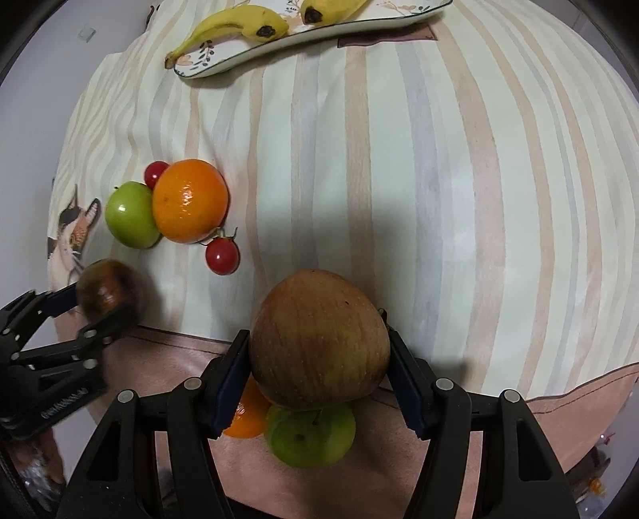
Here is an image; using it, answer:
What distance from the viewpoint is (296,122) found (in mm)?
124

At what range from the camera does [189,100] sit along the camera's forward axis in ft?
0.548

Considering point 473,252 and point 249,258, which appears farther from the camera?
point 249,258

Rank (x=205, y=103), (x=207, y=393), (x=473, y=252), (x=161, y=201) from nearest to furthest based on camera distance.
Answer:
(x=207, y=393)
(x=473, y=252)
(x=161, y=201)
(x=205, y=103)

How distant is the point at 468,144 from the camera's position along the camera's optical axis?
90 mm

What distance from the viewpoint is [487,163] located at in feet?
0.285

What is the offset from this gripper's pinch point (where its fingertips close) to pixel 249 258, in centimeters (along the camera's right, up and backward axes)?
(-4.1, 4.4, -1.1)

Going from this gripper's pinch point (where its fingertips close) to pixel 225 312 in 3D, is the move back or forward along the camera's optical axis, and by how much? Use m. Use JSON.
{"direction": "forward", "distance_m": 0.021}

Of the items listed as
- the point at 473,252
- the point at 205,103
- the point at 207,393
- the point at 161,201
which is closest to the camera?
the point at 207,393

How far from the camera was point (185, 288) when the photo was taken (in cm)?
16.1

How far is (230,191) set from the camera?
0.146 metres

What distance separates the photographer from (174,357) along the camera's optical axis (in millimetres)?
161

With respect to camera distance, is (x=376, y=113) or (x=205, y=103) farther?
(x=205, y=103)

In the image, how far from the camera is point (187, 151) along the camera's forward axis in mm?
166

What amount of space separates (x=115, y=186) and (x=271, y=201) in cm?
18.3

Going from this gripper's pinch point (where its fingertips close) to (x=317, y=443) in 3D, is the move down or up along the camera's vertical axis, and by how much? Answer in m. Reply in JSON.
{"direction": "down", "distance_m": 0.047}

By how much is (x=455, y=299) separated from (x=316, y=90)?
5.49 inches

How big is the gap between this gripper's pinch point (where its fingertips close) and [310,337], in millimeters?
47

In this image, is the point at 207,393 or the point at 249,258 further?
the point at 249,258

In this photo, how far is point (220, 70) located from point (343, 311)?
0.681 ft

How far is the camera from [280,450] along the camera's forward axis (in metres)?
0.100

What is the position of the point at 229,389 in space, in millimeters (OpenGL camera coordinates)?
(-31, -42, -77)

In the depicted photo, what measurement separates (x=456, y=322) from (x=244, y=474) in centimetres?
20.7

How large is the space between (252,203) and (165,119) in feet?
0.491

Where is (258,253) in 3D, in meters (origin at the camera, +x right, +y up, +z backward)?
(-0.034, 0.010, -0.137)

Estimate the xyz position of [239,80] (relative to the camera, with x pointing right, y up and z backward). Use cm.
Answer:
(-6.4, 15.7, -14.9)

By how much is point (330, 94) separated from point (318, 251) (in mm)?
94
